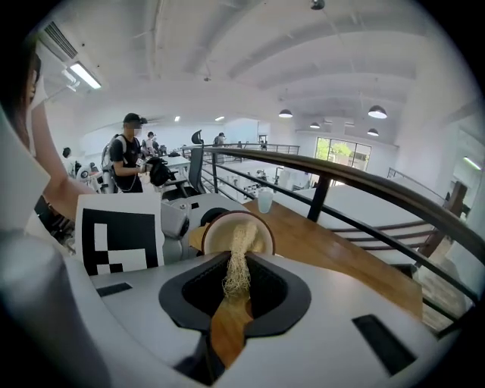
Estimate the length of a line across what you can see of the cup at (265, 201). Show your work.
True size ~ 11.4 cm
Endpoints: (265, 191), (265, 212)
Size in the image = 212 - 191 = 21 px
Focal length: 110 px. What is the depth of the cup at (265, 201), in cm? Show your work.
Depth = focal length * true size / size in the image = 110 * 11.4 / 21 = 59.7 cm
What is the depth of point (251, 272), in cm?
9.0
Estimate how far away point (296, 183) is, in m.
5.213
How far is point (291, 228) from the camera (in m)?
0.487
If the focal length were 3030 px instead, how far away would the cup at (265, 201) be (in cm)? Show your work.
Depth = focal length * true size / size in the image = 3030 * 11.4 / 21 = 1644.9 cm
